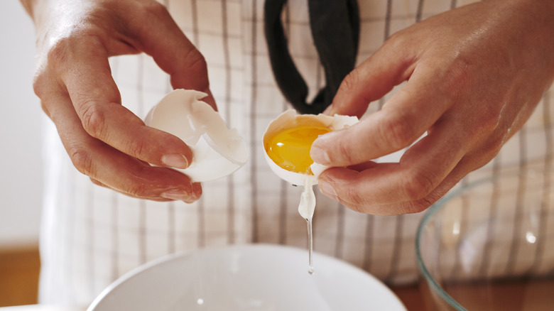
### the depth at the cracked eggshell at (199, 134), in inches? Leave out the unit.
13.2

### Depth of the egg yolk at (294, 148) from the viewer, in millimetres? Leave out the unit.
328

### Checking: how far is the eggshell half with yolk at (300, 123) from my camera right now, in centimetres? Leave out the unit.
34.8

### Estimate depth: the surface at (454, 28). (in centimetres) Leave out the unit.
30.6

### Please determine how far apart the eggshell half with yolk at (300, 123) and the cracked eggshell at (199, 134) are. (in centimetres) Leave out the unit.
5.0

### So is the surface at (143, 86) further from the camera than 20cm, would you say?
Yes

